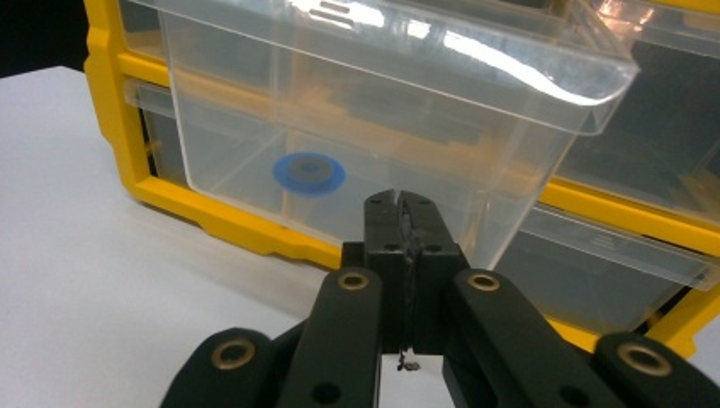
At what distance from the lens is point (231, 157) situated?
0.15 meters

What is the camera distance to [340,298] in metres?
0.07

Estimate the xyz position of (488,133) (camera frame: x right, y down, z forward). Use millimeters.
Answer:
(33, -18, 94)

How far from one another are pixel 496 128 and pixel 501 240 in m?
0.04

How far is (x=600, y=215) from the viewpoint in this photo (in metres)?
0.19

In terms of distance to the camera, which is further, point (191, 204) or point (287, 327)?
point (191, 204)

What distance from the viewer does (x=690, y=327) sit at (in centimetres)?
20.0

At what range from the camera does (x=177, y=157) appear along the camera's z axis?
270 mm

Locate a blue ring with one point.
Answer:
[308, 170]

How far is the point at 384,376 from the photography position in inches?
8.51

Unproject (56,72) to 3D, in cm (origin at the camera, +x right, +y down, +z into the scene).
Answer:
(-38.0, -16.5, 46.0)

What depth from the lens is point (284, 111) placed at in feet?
0.39

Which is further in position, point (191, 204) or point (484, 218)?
point (191, 204)

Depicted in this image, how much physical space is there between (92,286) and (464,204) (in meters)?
0.24

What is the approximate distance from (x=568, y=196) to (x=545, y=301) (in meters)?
0.08

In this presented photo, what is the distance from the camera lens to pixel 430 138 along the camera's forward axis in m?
0.10

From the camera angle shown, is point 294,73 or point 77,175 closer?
point 294,73

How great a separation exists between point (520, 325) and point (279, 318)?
0.650 feet
